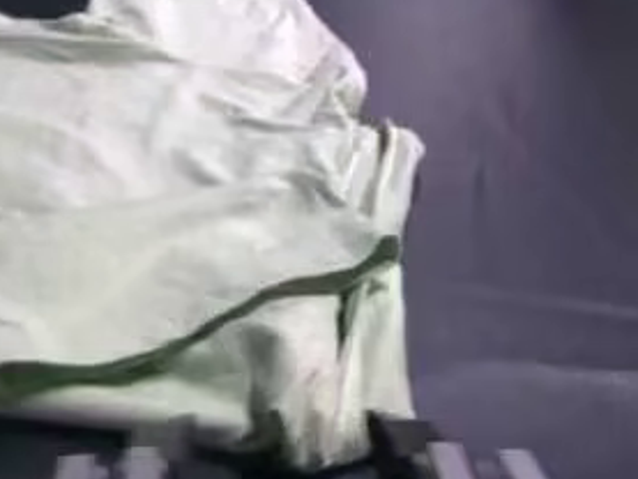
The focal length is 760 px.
### Estimate how far from the lens the spot at (487, 238) is.
about 37.5 cm

### How far back from the lens is the spot at (309, 3)?
about 58.1 cm

### Compare the depth of the spot at (5, 318) and the spot at (100, 187); which is closer to the camera?
the spot at (5, 318)

### Report the depth value at the spot at (418, 74).
about 50.4 cm

